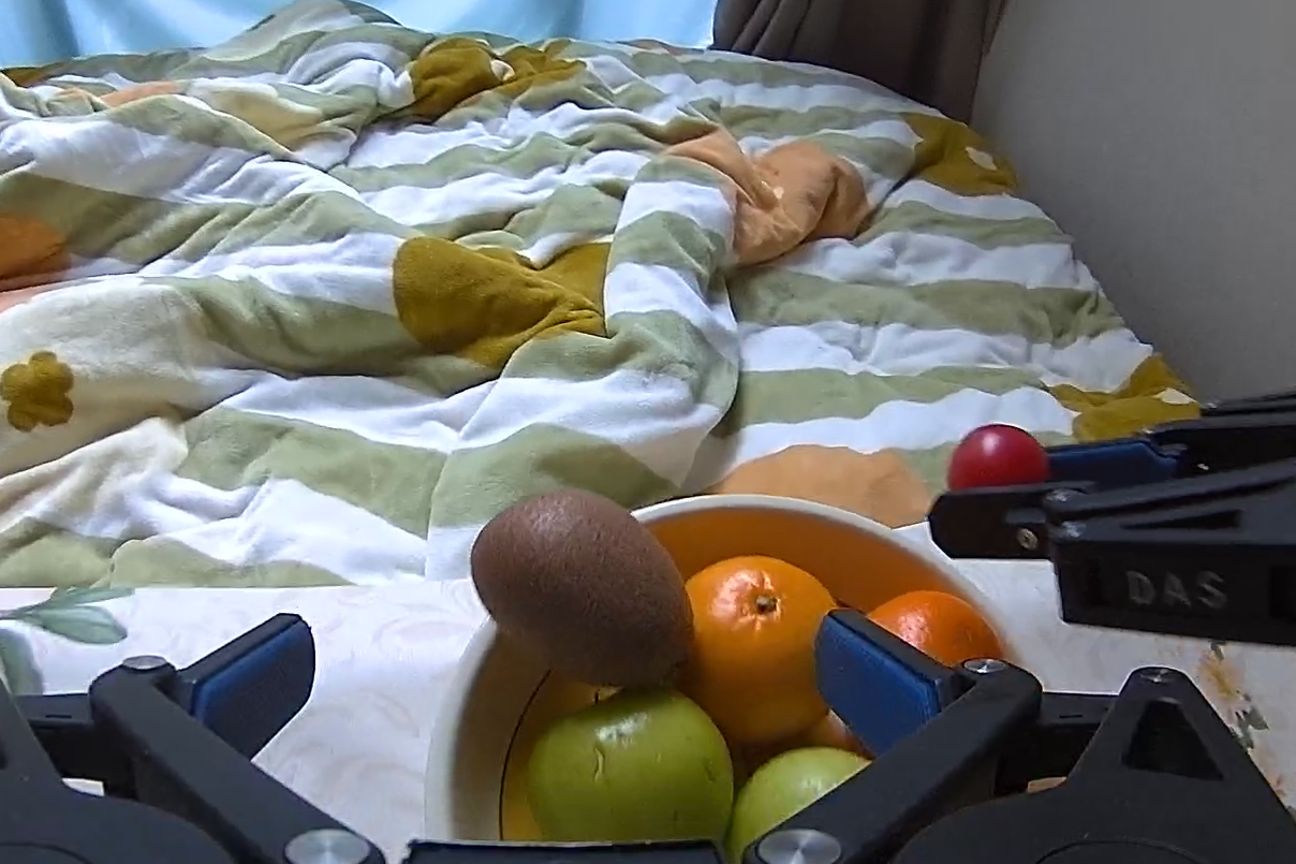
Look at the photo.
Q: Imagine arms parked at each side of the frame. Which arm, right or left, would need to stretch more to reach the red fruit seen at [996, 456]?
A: Left.
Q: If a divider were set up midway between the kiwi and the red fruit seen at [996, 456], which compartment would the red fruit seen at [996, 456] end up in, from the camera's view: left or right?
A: Right.
